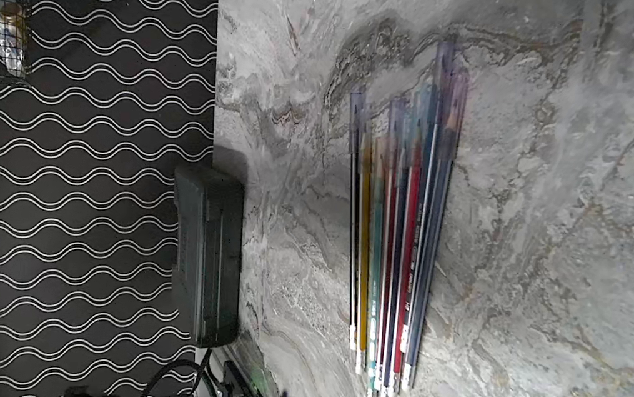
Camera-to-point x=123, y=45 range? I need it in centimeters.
about 67.8 cm
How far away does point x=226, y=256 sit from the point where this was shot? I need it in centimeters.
about 58.0 cm
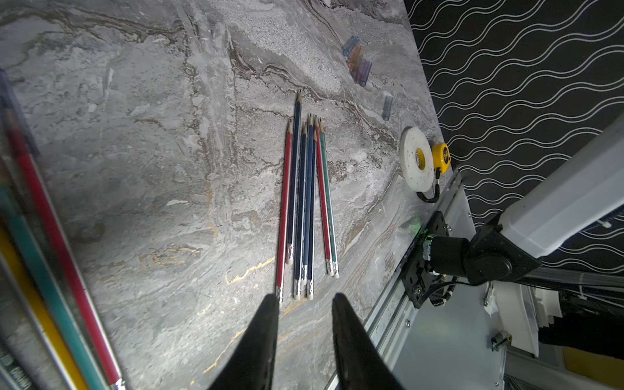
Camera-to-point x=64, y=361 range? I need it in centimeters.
about 12.6 cm
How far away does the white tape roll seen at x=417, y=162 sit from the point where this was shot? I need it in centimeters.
about 43.6 cm
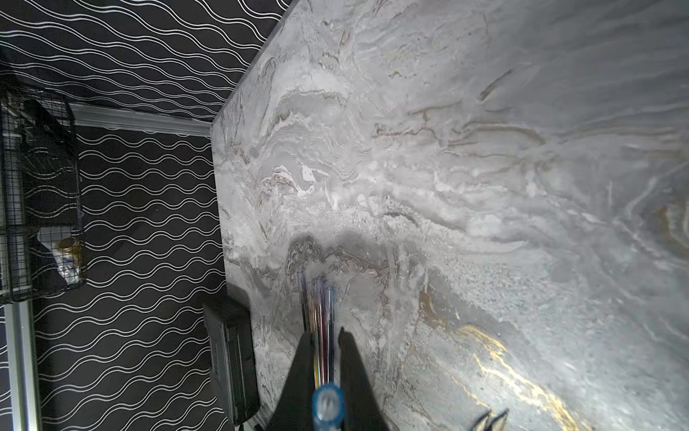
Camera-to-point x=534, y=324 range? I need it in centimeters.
about 16.3 cm
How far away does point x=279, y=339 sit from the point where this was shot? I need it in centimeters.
about 45.9 cm
